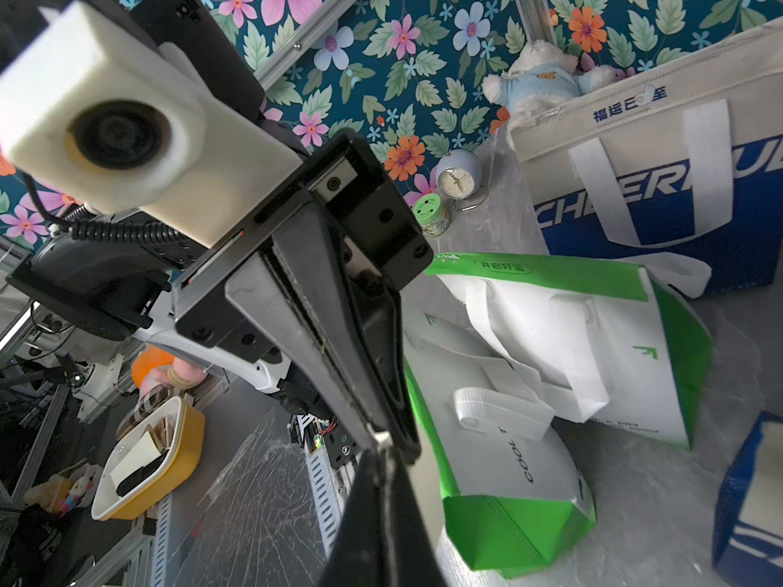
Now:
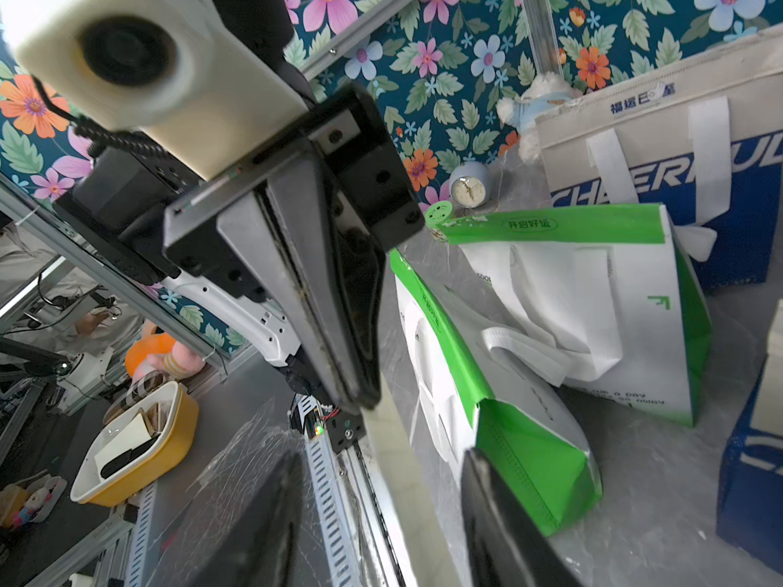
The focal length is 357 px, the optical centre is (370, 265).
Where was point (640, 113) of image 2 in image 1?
[627, 119]
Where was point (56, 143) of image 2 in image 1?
[19, 178]
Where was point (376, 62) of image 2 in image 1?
[347, 50]
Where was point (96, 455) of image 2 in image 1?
[112, 472]
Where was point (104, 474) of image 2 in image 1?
[120, 492]
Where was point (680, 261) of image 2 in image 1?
[667, 312]
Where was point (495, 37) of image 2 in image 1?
[477, 4]
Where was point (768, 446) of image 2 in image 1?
[759, 539]
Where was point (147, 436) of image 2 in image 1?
[156, 453]
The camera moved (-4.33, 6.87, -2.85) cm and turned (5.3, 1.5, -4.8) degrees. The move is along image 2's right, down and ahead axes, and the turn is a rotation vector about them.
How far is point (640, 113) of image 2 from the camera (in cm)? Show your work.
In image 1: (627, 119)
Lens distortion: small, but non-square pixels can throw off triangulation
Depth ≈ 33.5 cm
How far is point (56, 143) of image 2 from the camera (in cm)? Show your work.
In image 1: (19, 178)
Lens distortion: small, but non-square pixels can throw off triangulation
Depth ≈ 62.3 cm
